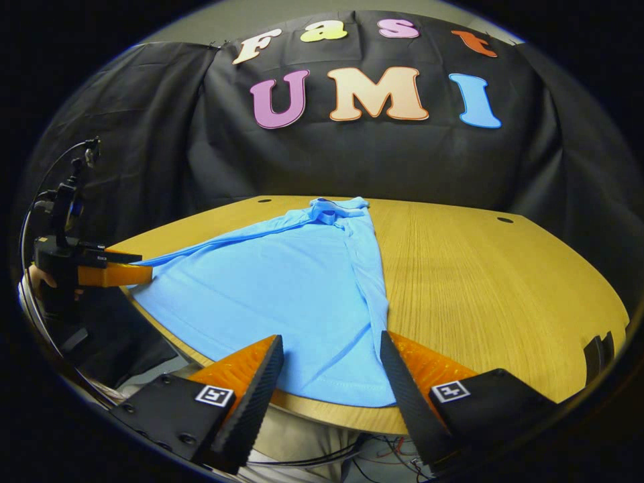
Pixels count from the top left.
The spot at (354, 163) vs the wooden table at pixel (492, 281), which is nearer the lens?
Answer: wooden table at pixel (492, 281)
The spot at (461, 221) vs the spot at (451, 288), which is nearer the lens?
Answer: spot at (451, 288)
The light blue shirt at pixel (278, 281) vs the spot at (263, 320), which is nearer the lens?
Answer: spot at (263, 320)
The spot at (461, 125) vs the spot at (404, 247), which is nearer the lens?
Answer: spot at (404, 247)
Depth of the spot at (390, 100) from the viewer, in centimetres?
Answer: 60.8
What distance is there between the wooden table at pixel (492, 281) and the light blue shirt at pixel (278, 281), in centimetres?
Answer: 28.2
